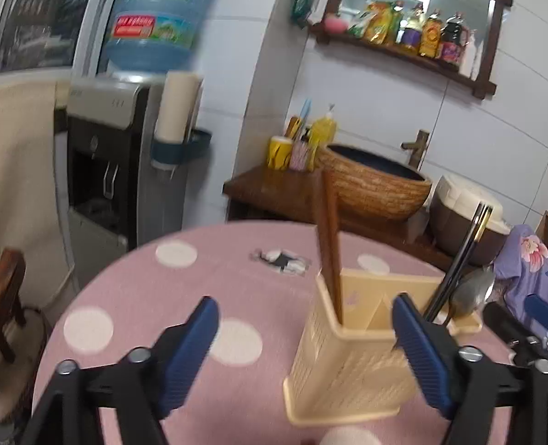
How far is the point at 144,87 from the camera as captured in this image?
544 mm

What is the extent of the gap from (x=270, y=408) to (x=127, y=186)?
0.605 m

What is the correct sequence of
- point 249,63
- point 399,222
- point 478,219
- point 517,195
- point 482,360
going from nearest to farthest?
point 482,360 < point 478,219 < point 249,63 < point 399,222 < point 517,195

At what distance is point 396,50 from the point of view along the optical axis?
80.3 cm

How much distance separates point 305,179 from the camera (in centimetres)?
96.6

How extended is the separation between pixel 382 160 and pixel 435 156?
0.797 feet

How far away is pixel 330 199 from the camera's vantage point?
19.5cm

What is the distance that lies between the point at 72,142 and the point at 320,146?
75.8 centimetres

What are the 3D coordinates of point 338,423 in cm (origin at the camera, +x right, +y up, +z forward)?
(6.1, -21.0, 23.4)

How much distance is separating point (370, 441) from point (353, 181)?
61.0 centimetres

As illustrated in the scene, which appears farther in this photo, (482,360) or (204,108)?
(204,108)

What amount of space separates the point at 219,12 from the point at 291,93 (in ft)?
1.586

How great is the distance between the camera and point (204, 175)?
2.885 ft

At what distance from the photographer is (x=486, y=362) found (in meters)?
0.060

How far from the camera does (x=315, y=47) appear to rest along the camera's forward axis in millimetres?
976

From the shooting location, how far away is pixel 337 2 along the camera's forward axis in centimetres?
84.9

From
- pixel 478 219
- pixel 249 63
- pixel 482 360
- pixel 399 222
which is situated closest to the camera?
pixel 482 360

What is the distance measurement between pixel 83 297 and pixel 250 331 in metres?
0.235

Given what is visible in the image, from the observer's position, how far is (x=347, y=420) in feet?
0.773

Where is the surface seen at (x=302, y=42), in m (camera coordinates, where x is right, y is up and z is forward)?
(0.091, 0.700, 0.934)

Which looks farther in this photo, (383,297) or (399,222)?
(399,222)

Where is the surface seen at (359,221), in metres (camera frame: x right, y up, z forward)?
(0.229, 0.003, 0.734)

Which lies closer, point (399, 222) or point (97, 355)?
point (97, 355)
